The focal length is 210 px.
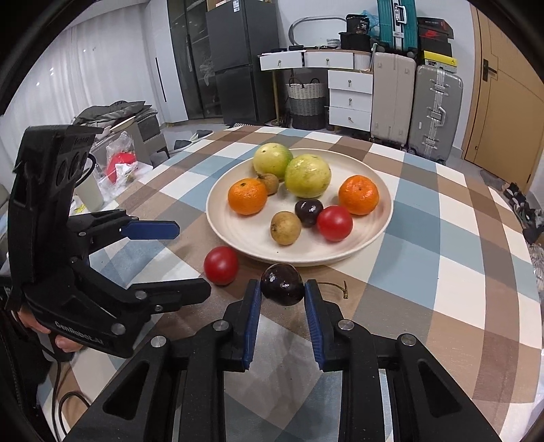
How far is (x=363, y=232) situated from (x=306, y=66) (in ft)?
6.23

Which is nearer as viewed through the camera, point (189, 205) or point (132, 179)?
point (189, 205)

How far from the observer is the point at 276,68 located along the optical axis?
1504 millimetres

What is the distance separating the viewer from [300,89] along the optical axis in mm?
1605

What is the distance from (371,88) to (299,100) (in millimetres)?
711

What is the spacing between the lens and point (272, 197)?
0.880ft

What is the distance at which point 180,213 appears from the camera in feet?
0.90

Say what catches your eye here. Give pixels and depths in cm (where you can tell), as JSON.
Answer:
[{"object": "red tomato", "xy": [221, 264], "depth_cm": 17.2}, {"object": "dark plum", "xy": [282, 284], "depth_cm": 12.1}, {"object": "cream plate", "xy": [380, 224]}, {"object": "small stem", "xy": [345, 294], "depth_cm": 17.0}]

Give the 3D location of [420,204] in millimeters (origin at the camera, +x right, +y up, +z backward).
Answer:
(195, 43, -244)

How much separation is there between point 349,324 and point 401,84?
1.81 meters

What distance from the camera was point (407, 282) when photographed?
169 mm

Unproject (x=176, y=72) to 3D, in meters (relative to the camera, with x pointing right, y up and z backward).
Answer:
(-1.582, 2.441, -2.117)

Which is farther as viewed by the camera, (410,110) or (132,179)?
(410,110)

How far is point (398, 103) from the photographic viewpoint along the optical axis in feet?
4.04

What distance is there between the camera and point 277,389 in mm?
120

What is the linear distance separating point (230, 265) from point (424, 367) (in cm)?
15.9

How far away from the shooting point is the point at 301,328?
153 mm
